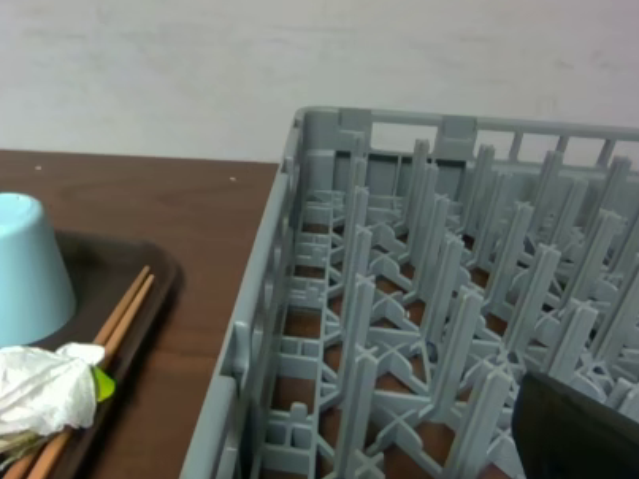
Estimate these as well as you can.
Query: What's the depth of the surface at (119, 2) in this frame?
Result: 510 mm
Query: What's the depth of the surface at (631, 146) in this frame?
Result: 491 mm
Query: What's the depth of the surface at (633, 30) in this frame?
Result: 550 mm
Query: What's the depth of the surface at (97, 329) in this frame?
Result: 337 mm
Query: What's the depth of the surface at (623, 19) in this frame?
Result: 545 mm
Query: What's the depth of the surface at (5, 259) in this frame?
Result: 291 mm
